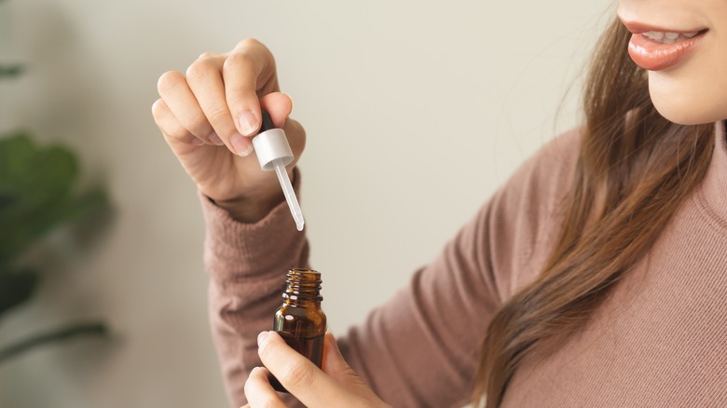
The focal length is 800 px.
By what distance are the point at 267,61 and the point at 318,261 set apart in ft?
2.37

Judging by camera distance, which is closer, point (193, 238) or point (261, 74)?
point (261, 74)

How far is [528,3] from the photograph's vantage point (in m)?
1.14

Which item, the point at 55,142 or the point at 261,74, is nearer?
the point at 261,74

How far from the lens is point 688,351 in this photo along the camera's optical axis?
659mm

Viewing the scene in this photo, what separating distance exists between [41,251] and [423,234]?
93 cm

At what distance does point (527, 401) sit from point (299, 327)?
31 centimetres

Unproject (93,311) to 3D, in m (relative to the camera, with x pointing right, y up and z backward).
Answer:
(-0.58, -0.23, -1.73)

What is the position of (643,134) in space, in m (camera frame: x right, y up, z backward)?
(0.28, 0.07, -0.81)

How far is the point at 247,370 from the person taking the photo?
0.85m

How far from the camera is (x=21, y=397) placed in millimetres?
1863

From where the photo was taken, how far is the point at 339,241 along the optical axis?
4.51 ft

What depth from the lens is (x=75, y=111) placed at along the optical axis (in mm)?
1658

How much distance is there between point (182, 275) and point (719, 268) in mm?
1122

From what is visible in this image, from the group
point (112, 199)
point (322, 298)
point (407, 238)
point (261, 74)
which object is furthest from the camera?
point (112, 199)

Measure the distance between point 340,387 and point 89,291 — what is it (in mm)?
1339

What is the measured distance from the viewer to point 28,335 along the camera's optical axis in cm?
182

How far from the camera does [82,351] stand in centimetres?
176

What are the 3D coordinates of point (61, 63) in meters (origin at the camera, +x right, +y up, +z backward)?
(-0.62, 0.29, -1.65)

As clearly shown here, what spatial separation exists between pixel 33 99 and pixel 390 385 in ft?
3.77

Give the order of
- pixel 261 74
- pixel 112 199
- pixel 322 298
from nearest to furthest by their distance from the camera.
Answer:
1. pixel 322 298
2. pixel 261 74
3. pixel 112 199

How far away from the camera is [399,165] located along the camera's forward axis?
4.25 feet
